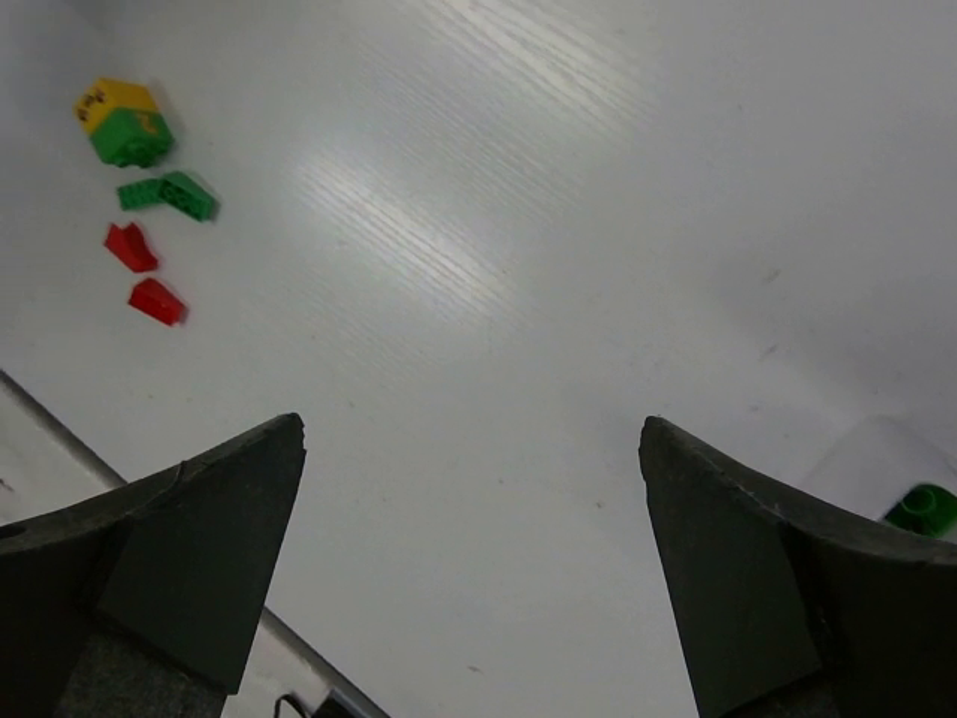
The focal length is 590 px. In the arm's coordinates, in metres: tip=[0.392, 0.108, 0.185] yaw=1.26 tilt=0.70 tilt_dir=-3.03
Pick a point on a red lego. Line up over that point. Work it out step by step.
Red lego: at (151, 298)
Spot straight below the gripper: (593, 315)
Error right in the image ≈ -0.293 m
Error up in the image ≈ -0.003 m
Image right, in the arm's axes = (cos(yaw), sin(yaw)) = (cos(1.26), sin(1.26)) = (0.306, 0.952)
Image up, in the arm's axes = (-sin(yaw), cos(yaw)) = (-0.952, 0.306)
Move = error right × image right + error up × image up = -0.293 × (0.306, 0.952) + (-0.003) × (-0.952, 0.306) = (-0.087, -0.280) m
New position = tip + move = (0.392, 0.108) + (-0.087, -0.280) = (0.305, -0.172) m
Length of the move = √((-0.087)² + (-0.280)²) = 0.293 m
Already lined up (within 0.02 m)? 0.293 ≥ 0.02, so no
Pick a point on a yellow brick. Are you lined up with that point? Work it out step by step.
Yellow brick: at (108, 93)
Spot straight below the gripper: (593, 315)
Error right in the image ≈ -0.284 m
Error up in the image ≈ 0.121 m
Image right, in the arm's axes = (cos(yaw), sin(yaw)) = (cos(1.26), sin(1.26)) = (0.306, 0.952)
Image up, in the arm's axes = (-sin(yaw), cos(yaw)) = (-0.952, 0.306)
Move = error right × image right + error up × image up = -0.284 × (0.306, 0.952) + 0.121 × (-0.952, 0.306) = (-0.202, -0.233) m
New position = tip + move = (0.392, 0.108) + (-0.202, -0.233) = (0.190, -0.125) m
Length of the move = √((-0.202)² + (-0.233)²) = 0.308 m
Lined up (within 0.02 m)? 0.308 ≥ 0.02, so no
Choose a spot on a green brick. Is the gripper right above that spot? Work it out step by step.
Green brick: at (130, 135)
Spot straight below the gripper: (593, 315)
Error right in the image ≈ -0.272 m
Error up in the image ≈ 0.098 m
Image right, in the arm's axes = (cos(yaw), sin(yaw)) = (cos(1.26), sin(1.26)) = (0.306, 0.952)
Image up, in the arm's axes = (-sin(yaw), cos(yaw)) = (-0.952, 0.306)
Move = error right × image right + error up × image up = -0.272 × (0.306, 0.952) + 0.098 × (-0.952, 0.306) = (-0.177, -0.229) m
New position = tip + move = (0.392, 0.108) + (-0.177, -0.229) = (0.215, -0.121) m
Length of the move = √((-0.177)² + (-0.229)²) = 0.289 m
Lined up (within 0.02 m)? 0.289 ≥ 0.02, so no
